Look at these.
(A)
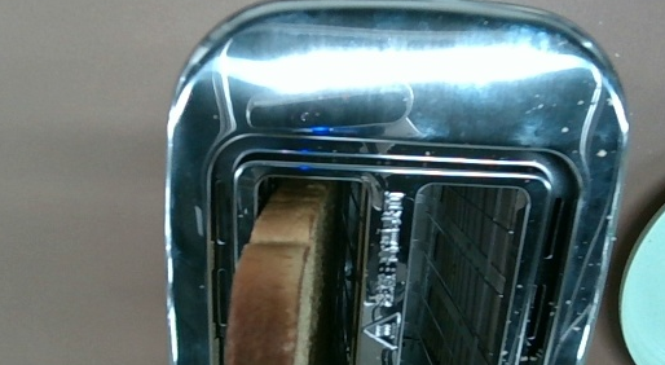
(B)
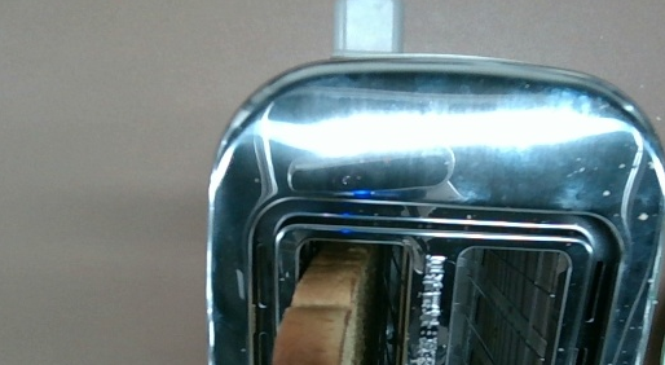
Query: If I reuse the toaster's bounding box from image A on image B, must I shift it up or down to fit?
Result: down
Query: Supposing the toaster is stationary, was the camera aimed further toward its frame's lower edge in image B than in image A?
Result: no
